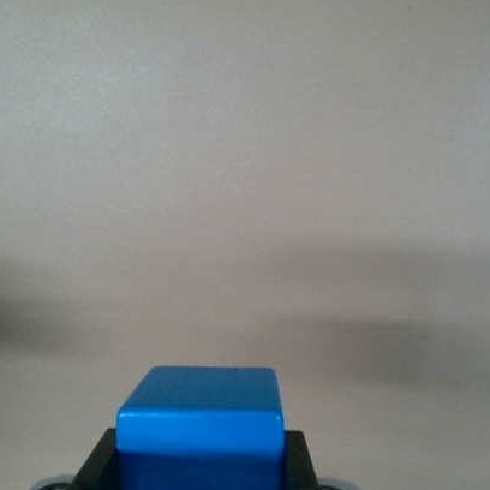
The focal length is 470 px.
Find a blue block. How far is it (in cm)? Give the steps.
Location: (199, 431)
Edge pixels: (119, 463), (281, 466)
Span in pixels = sqrt((281 - 119)^2 + (466 - 463)^2) = 162 px
True span ≈ 4.7 cm
Depth = focal length * true span / span in pixels = 470 * 4.7 / 162 = 13.6 cm
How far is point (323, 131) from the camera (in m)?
0.37
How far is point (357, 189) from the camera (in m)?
0.38
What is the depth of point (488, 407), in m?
0.42
